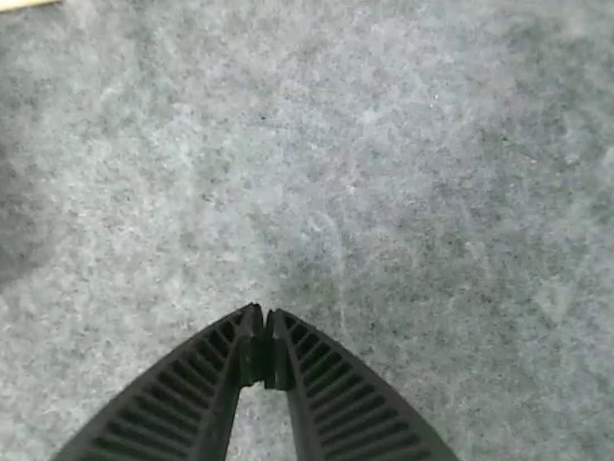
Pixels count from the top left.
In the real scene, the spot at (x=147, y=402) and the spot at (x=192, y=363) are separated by 0.6 in, point to point.
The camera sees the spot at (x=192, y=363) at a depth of 4.2 in.
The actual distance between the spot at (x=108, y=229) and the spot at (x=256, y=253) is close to 1.7 in.
